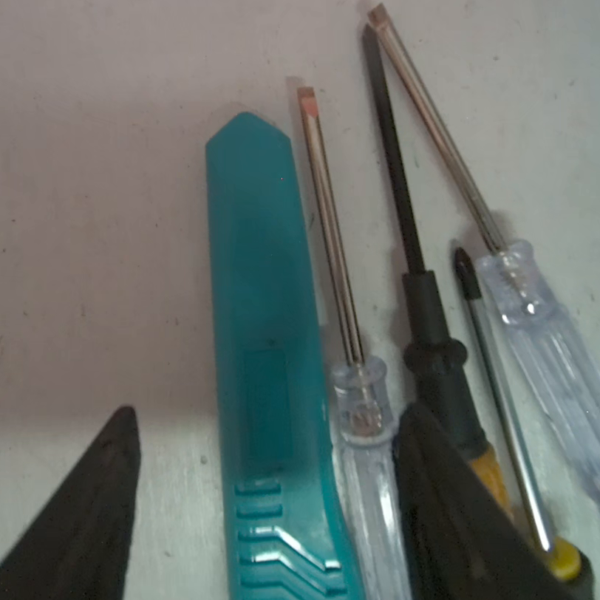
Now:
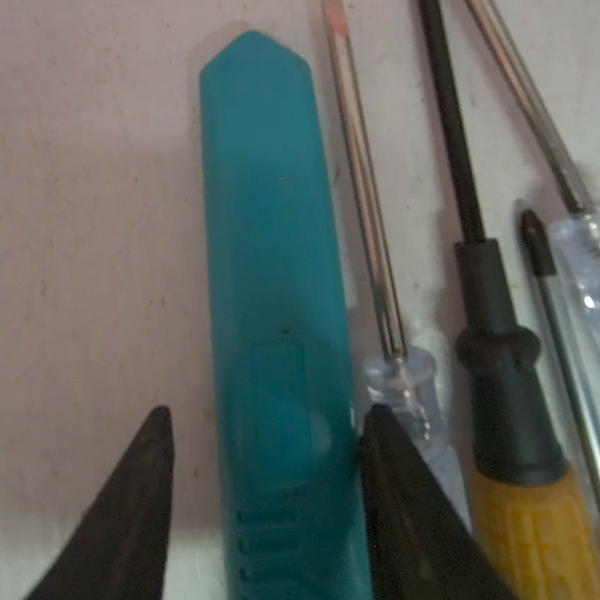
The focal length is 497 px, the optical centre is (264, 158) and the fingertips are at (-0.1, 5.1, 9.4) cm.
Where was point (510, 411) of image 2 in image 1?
[443, 404]
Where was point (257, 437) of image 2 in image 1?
[249, 428]
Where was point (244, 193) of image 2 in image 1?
[240, 236]
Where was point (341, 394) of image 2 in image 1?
[315, 392]
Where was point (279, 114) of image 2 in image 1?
[266, 176]
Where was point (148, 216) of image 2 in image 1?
[165, 253]
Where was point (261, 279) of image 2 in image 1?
[252, 303]
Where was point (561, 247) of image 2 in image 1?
[484, 276]
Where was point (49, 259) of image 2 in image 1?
[88, 288]
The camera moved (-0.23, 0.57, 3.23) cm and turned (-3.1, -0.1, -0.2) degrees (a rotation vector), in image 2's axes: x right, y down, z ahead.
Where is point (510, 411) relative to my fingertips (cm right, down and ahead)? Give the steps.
Same point in image 1: (443, 404)
Lens distortion: small
Without the rotation = (443, 404) rotated by (3.1, 0.1, 0.2) degrees = (439, 372)
Shift in x = 439 - 510 = -71 px
Pixels from centre = 439 - 264 = 175 px
Depth = (focal length × move right - pixels from centre × move ahead) / shift = (497 × (-0.23) - 175 × 3.23) / (-71) = (-114.31 - 565.25) / (-71) = -679.56 / (-71) = 9.6 cm
Right of the camera ≈ 4.7 cm
Down from the camera ≈ 4.6 cm
From the fingertips = (right, down, depth) - fingertips = (4.7, 4.6, 9.6) - (-0.1, 5.1, 9.4) = (4.8, -0.5, 0.2) cm
Would the fingertips close on that exact spot? maybe
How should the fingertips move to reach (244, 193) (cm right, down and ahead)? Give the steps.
Same point in image 1: (240, 236)
Lens distortion: small, but non-square pixels can throw off triangulation
Depth ≈ 10.0 cm
Right of the camera = (x - centre x) × depth / focal length = (244 - 264) × 10.0 / 497 = -0.4 cm
Down from the camera = (y - centre y) × depth / focal length = (193 - 158) × 10.0 / 497 = 0.7 cm
From the fingertips = (right, down, depth) - fingertips = (-0.4, 0.7, 10.0) - (-0.1, 5.1, 9.4) = (-0.3, -4.4, 0.6) cm
Would the fingertips close on that exact spot? no
